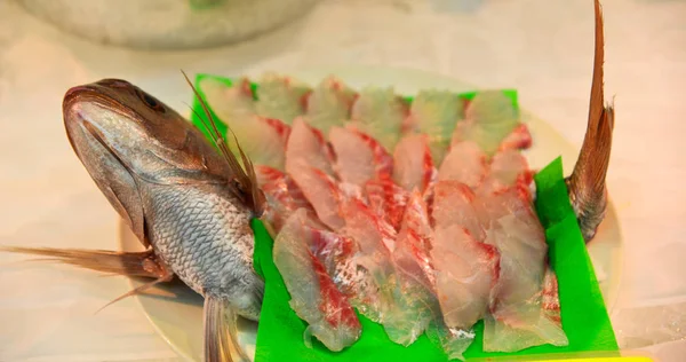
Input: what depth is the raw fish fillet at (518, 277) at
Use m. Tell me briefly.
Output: 0.389m from the camera.
